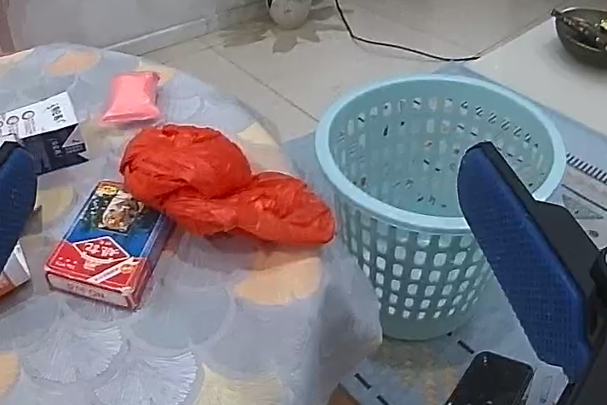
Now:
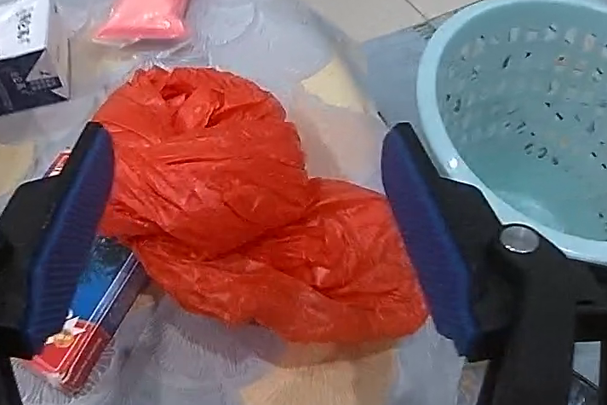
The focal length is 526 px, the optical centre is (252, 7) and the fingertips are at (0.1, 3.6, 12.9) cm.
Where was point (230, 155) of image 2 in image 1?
[209, 150]
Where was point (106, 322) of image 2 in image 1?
[150, 260]
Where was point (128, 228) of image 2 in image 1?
[163, 188]
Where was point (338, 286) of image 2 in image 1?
[279, 214]
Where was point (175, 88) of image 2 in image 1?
[169, 132]
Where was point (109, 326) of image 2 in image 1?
[151, 263]
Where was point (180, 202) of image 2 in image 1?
[191, 167]
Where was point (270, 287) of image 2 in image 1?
[245, 210]
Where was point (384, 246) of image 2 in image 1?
[300, 201]
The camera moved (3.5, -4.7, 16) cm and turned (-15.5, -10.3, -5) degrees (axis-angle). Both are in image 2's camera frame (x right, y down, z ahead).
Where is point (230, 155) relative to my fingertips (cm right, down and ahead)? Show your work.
Match in image 1: (209, 150)
Lens distortion: small
With the camera's turn undone = (209, 150) rotated by (15.5, 10.3, 5) degrees = (298, 4)
Disparity in y = 4 − 155 = -151 px
Pixels from centre = 4 − 7 = -3 px
Depth = (focal length × move down − pixels from centre × move ahead) / disparity = (526 × (-4.7) − (-3) × 16) / (-151) = (-2472.2 − (-48)) / (-151) = -2424.2 / (-151) = 16.1 cm
Right of the camera = (x − centre x) × depth / focal length = (230 − 252) × 16.1 / 526 = -0.7 cm
Down from the camera = (y − centre y) × depth / focal length = (155 − 7) × 16.1 / 526 = 4.5 cm
From the fingertips = (right, down, depth) − fingertips = (-0.7, 4.5, 16.1) − (0.1, 3.6, 12.9) = (-0.8, 0.9, 3.2) cm
Would closing now pinch that exact spot? no
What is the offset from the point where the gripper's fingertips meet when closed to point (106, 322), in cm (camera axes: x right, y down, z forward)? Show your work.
Match in image 1: (150, 260)
Lens distortion: too large to triangulate
Depth ≈ 15.5 cm
Right of the camera ≈ -5.1 cm
Down from the camera ≈ 11.0 cm
From the fingertips = (right, down, depth) − fingertips = (-5.1, 11.0, 15.5) − (0.1, 3.6, 12.9) = (-5.2, 7.4, 2.6) cm
Would closing now pinch that exact spot? no
